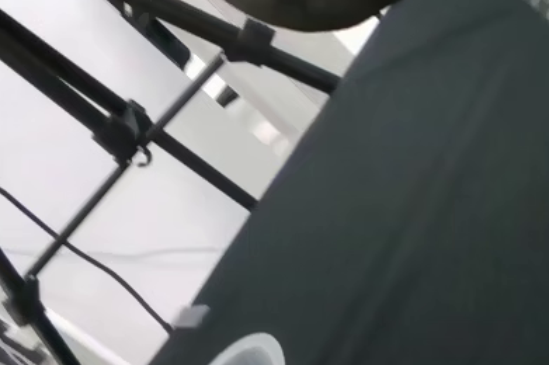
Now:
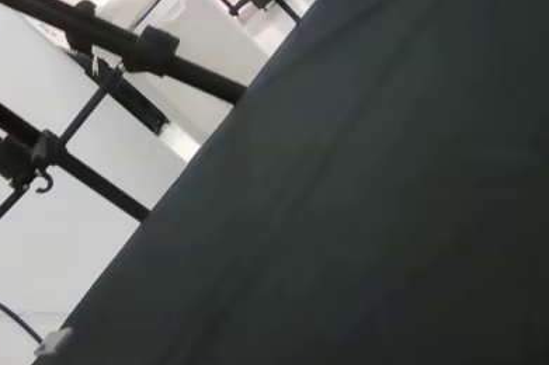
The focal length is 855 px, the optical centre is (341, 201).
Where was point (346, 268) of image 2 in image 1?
[510, 296]
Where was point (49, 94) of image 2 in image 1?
[89, 39]
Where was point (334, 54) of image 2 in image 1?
[441, 63]
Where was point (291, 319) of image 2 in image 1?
[462, 335]
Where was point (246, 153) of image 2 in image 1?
[362, 154]
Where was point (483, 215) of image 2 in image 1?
out of view
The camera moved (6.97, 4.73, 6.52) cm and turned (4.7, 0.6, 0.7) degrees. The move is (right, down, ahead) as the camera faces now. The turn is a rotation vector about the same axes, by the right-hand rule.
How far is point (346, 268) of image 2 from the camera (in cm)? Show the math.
Same point in image 1: (510, 296)
Lens distortion: small
Corrected for the turn = (510, 296) rotated by (-4.7, -0.6, -0.7) degrees = (504, 365)
Parallax in x = 504 - 346 = 158 px
Pixels from centre = 504 - 341 = 163 px
Depth = (focal length * move right - pixels from centre * move ahead) / parallax = (855 * 6.97 - 163 * 6.52) / 158 = (5959.35 - 1062.76) / 158 = 4896.59 / 158 = 31.0 cm
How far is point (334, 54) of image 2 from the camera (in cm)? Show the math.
Same point in image 1: (441, 63)
Lens distortion: small
Corrected for the turn = (441, 63) rotated by (-4.7, -0.6, -0.7) degrees = (430, 133)
Parallax in x = 430 - 334 = 96 px
Pixels from centre = 430 - 341 = 89 px
Depth = (focal length * move right - pixels from centre * move ahead) / parallax = (855 * 6.97 - 89 * 6.52) / 96 = (5959.35 - 580.28) / 96 = 5379.07 / 96 = 56.0 cm
